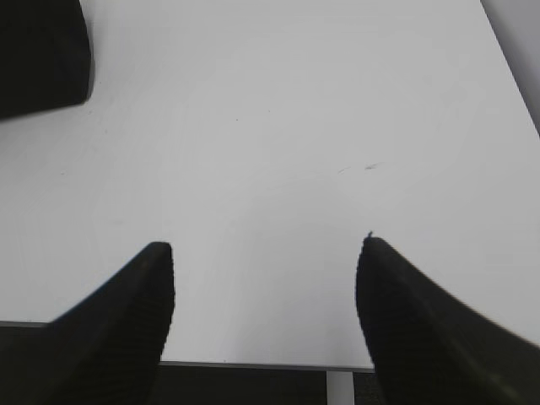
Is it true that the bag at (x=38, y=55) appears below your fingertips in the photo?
No.
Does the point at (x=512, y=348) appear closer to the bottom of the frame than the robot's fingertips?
Yes.
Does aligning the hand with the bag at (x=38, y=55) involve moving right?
No.
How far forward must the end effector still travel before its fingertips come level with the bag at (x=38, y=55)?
0.308 meters.
